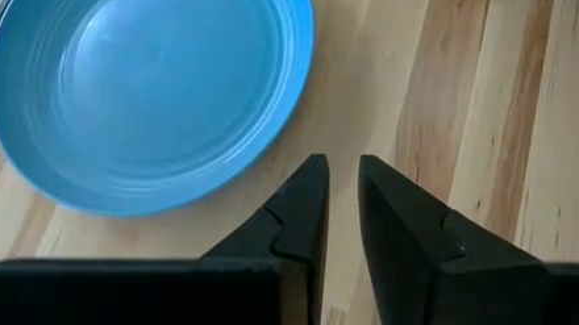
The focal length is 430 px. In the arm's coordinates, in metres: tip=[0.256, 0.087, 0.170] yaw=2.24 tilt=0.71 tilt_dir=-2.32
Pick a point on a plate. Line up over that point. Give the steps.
Plate: pixel (151, 74)
Going straight down, the gripper lands at: (365, 228)
Error right in the picture ≈ -0.159 m
Error up in the picture ≈ 0.116 m
Picture right, in the arm's axes = (cos(yaw), sin(yaw)) = (cos(2.24), sin(2.24)) = (-0.620, 0.784)
Picture up, in the arm's axes = (-sin(yaw), cos(yaw)) = (-0.784, -0.620)
Move = error right · picture right + error up · picture up = -0.159 · (-0.620, 0.784) + 0.116 · (-0.784, -0.620) = (0.008, -0.197) m
Goal = tip + move = (0.256, 0.087) + (0.008, -0.197) = (0.264, -0.110) m
Length of the move = √(0.008² + (-0.197)²) = 0.197 m
Already lined up (within 0.02 m)? 0.197 ≥ 0.02, so no
